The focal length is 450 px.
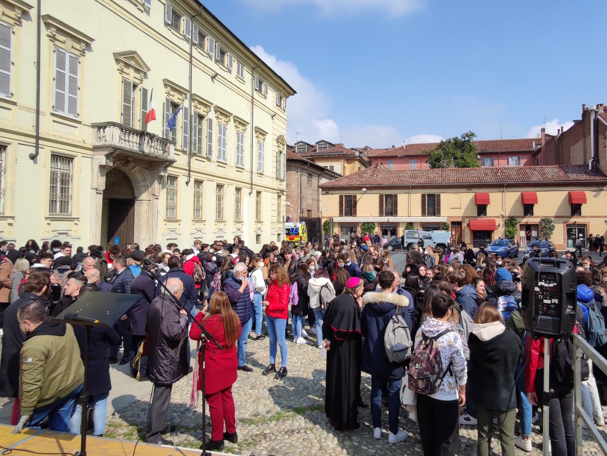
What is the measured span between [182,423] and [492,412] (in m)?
3.61

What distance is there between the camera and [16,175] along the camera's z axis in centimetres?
1436

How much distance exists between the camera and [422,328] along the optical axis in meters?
4.12

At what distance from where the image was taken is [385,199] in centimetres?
4338

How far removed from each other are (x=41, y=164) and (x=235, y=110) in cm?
1435

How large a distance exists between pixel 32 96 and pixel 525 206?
122 feet

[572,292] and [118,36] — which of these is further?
[118,36]

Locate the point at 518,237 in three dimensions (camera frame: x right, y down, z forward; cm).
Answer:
(1915, 83, 3862)

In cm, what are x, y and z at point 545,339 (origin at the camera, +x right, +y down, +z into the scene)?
(214, 98, 384)

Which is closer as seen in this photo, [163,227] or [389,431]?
[389,431]

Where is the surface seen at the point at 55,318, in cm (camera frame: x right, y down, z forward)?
(-177, 64, 342)

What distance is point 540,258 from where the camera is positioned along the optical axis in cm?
456

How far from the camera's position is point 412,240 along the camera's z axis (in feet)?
105

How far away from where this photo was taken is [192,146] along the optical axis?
23.5 m

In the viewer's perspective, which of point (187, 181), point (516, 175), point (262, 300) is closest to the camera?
point (262, 300)

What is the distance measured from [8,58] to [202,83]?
11.3 meters

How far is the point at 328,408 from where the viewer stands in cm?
548

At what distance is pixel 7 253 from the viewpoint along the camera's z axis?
12243 millimetres

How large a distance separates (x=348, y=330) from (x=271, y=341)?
255 centimetres

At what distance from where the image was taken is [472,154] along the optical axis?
56.8 meters

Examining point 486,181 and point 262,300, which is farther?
point 486,181

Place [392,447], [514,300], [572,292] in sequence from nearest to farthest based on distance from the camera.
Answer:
[572,292]
[392,447]
[514,300]

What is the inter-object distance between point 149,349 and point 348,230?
40.8 m
